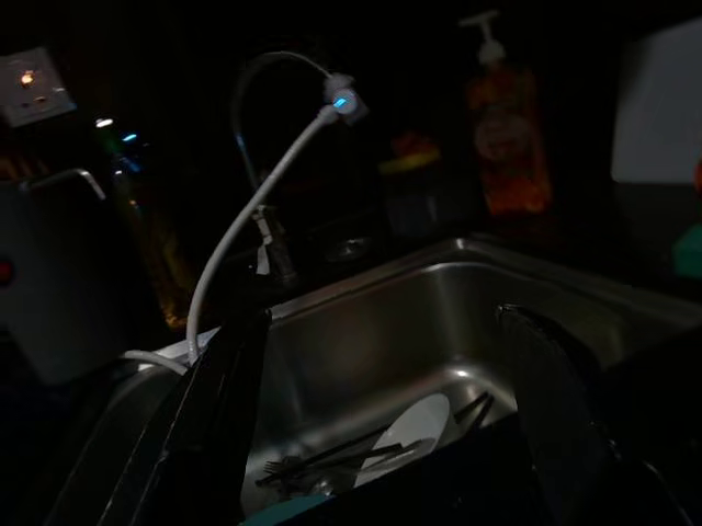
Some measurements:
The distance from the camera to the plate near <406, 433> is 55.9 centimeters.
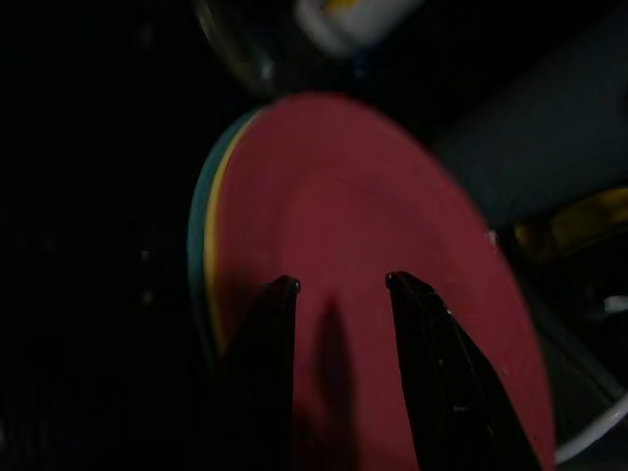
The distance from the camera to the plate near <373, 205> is 22.2 centimeters.
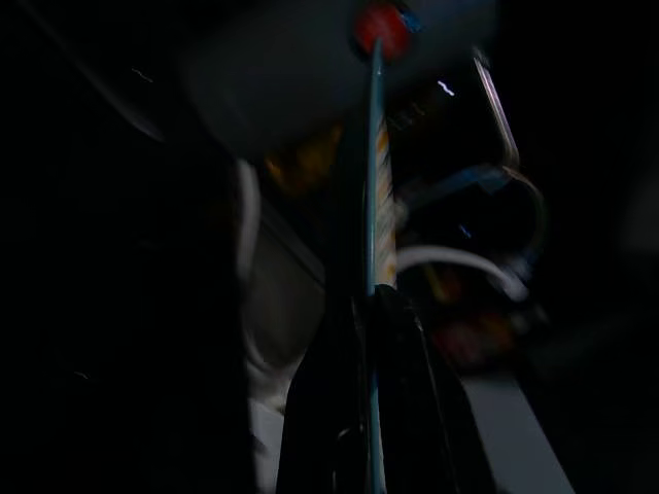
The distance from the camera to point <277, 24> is 32.1 centimeters.
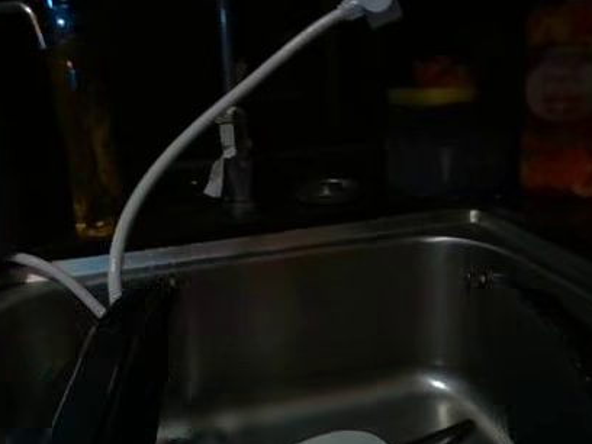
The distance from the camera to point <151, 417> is 8.7 centimeters.
